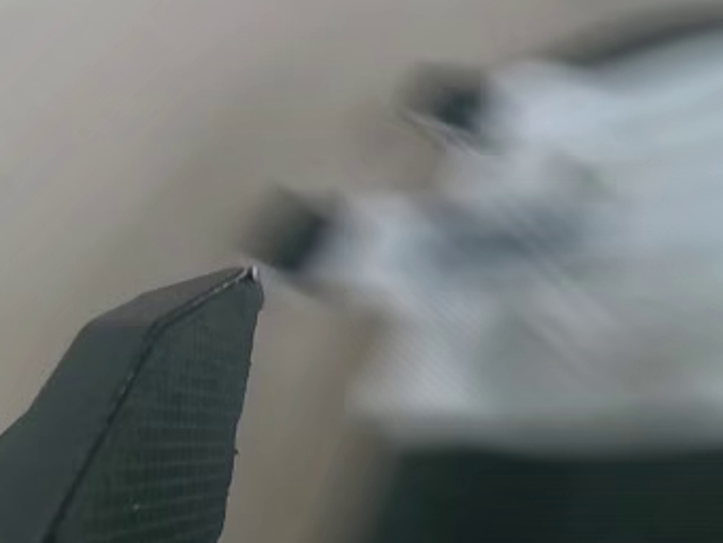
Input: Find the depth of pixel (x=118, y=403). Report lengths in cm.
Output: About 6.9 cm from the camera.
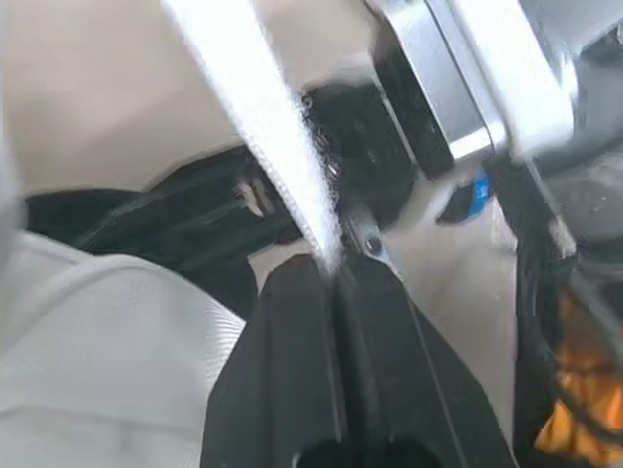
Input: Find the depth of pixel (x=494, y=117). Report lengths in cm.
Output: About 12.2 cm from the camera.
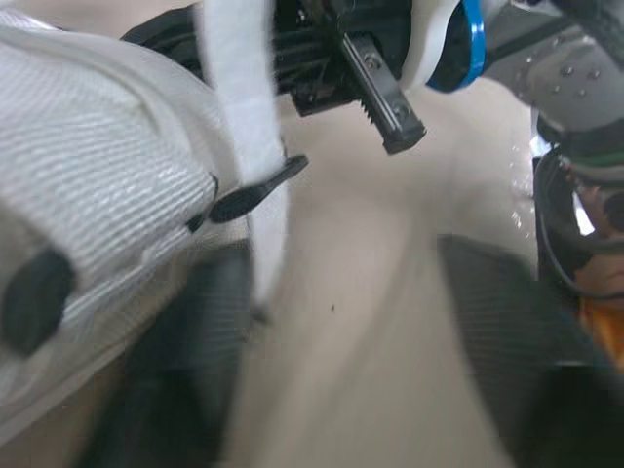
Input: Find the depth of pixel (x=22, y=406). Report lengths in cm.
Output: About 7.1 cm from the camera.
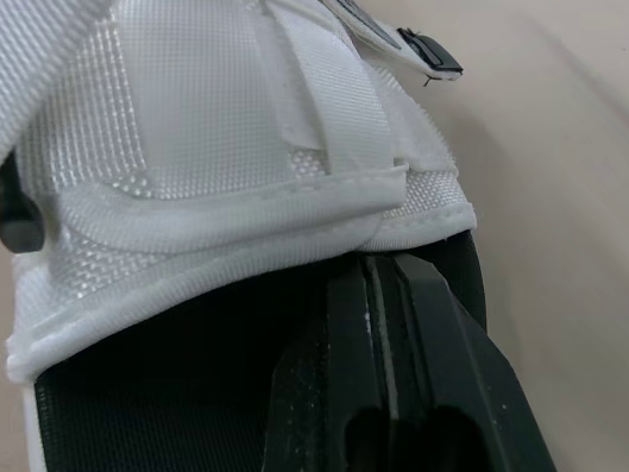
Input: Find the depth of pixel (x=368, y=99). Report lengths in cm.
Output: About 8.7 cm from the camera.
